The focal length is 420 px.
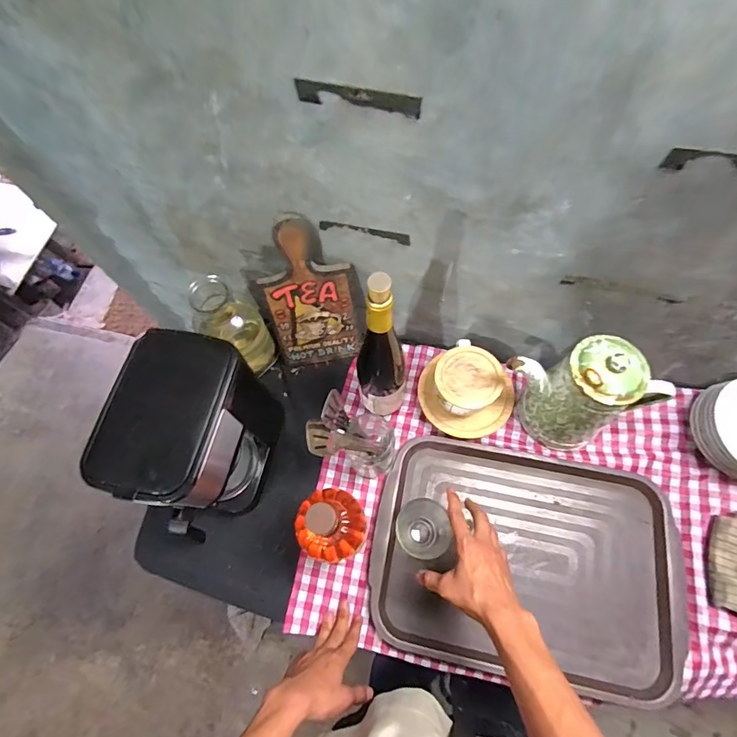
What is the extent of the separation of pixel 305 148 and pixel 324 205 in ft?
0.264

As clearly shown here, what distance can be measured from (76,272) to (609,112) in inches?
89.91

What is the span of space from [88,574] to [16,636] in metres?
0.211

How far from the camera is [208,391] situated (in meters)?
0.484

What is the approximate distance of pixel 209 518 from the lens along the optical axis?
64.0 cm

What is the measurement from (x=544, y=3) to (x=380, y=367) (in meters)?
0.399

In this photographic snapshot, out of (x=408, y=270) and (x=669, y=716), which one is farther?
(x=669, y=716)

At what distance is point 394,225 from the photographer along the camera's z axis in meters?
0.534

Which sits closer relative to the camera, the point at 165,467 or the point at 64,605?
the point at 165,467

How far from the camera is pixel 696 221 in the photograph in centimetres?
42.4

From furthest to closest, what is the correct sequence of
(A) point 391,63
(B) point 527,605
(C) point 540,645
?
(B) point 527,605
(C) point 540,645
(A) point 391,63

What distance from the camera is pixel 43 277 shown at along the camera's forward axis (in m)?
1.829

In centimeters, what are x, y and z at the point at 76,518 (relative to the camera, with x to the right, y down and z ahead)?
(-88.9, 45.6, 128.8)

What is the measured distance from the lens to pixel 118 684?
110.3cm

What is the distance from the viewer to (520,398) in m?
0.716

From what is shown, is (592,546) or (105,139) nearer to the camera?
(105,139)

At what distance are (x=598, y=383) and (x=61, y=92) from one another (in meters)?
0.712

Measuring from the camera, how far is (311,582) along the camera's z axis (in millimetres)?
630

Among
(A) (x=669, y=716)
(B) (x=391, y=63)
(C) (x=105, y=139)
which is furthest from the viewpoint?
(A) (x=669, y=716)

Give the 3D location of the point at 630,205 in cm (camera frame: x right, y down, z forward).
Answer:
(26.6, -16.6, 42.9)

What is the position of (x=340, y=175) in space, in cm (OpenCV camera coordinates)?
(-3.3, -22.3, 48.7)

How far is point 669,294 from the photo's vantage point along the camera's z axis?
531 mm

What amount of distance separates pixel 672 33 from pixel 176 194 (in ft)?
1.865
